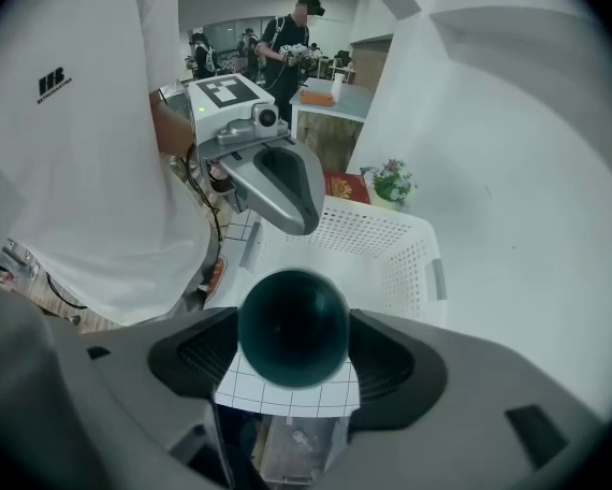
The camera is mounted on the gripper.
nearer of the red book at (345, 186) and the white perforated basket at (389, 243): the white perforated basket
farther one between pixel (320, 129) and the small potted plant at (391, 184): pixel (320, 129)
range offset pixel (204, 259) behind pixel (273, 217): 23.0 cm
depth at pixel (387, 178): 47.8 cm
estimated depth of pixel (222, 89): 11.1 cm
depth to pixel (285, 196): 12.5 cm
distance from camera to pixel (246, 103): 11.7 cm
